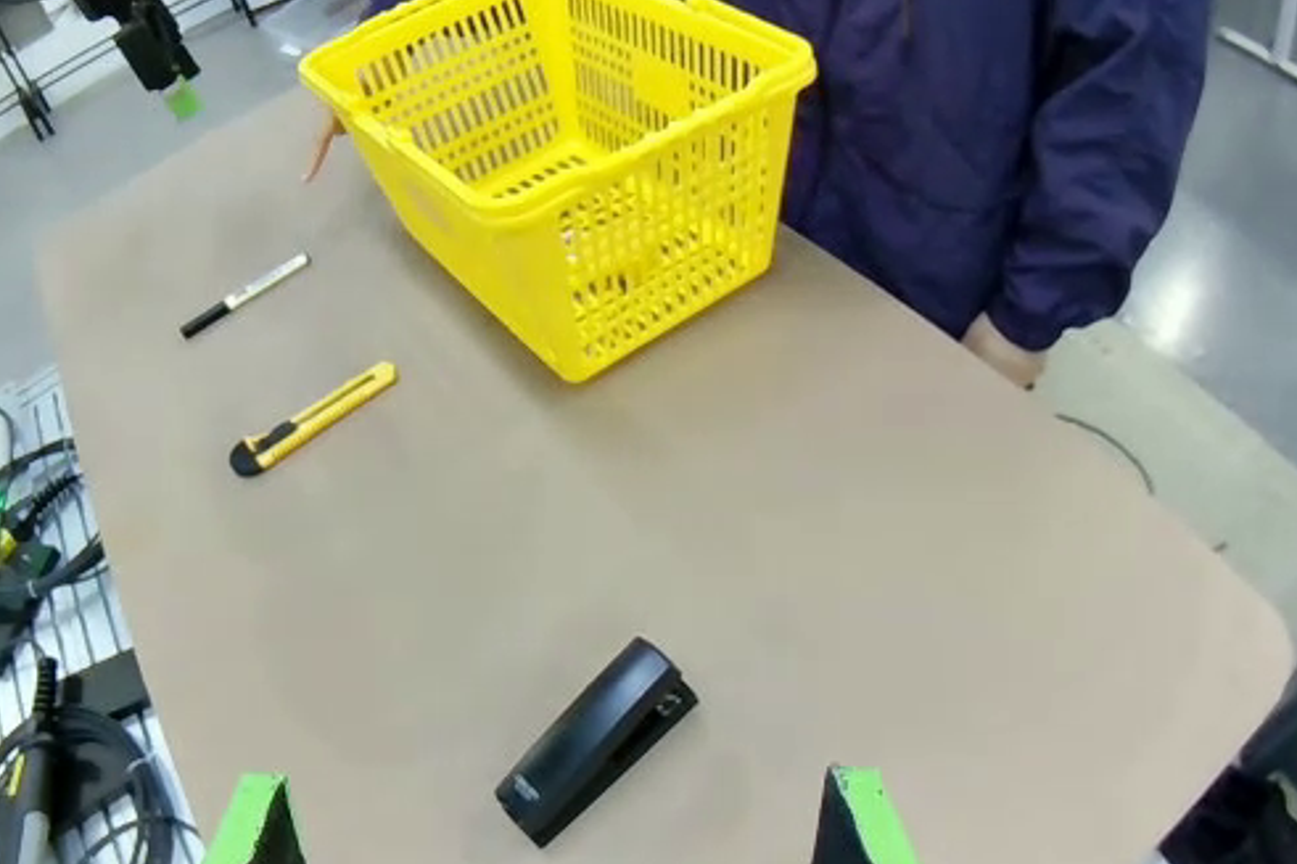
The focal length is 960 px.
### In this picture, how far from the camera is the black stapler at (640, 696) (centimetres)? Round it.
Close to 47 cm.

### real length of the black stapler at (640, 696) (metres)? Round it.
Around 0.11 m, longest side.

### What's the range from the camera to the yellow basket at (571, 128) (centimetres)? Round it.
Depth: 86 cm.

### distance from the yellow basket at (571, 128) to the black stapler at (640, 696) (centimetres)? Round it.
Just about 59 cm.

